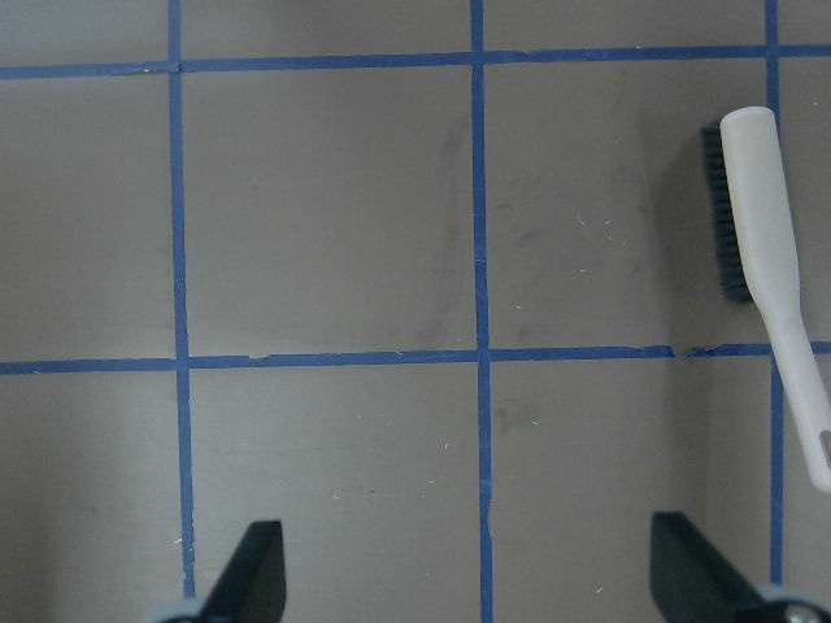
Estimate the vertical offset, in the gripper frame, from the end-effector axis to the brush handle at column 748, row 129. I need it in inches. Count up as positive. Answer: 6.3
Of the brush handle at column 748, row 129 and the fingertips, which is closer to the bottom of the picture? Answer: the fingertips
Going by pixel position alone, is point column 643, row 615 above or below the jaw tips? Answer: below
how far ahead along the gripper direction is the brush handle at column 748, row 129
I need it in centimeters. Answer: 28.6
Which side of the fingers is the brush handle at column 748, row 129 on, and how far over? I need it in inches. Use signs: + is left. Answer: -8.7
